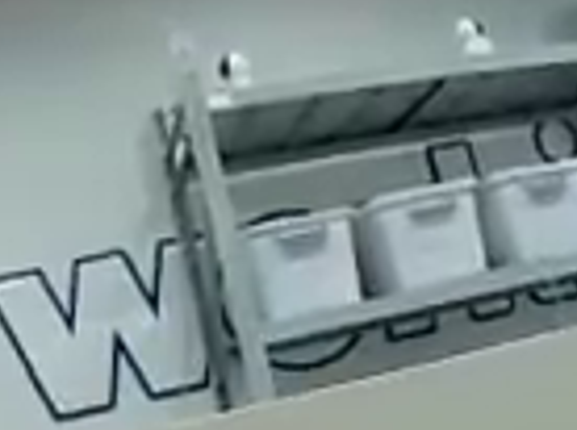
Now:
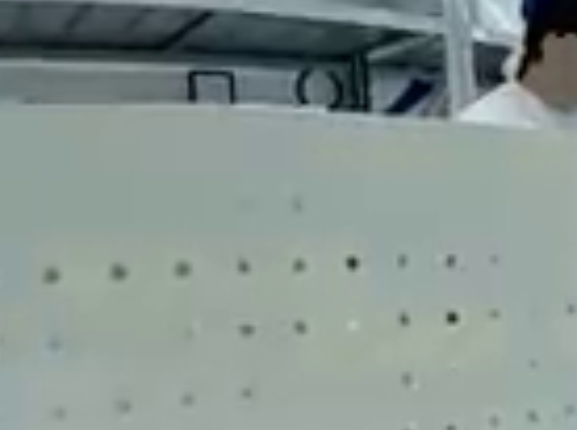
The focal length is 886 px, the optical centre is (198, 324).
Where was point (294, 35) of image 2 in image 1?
[523, 88]
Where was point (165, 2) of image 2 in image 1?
[392, 79]
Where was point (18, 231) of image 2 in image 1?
out of view
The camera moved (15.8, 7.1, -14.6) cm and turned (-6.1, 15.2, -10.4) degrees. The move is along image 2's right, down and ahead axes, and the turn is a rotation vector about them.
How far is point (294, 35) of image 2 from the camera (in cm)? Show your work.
Same point in image 1: (523, 88)
Lens distortion: too large to triangulate
Depth by eye ≈ 269.9 cm
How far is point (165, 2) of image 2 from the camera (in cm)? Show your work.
Same point in image 1: (392, 79)
Lens distortion: too large to triangulate
Depth by eye ≈ 232.4 cm
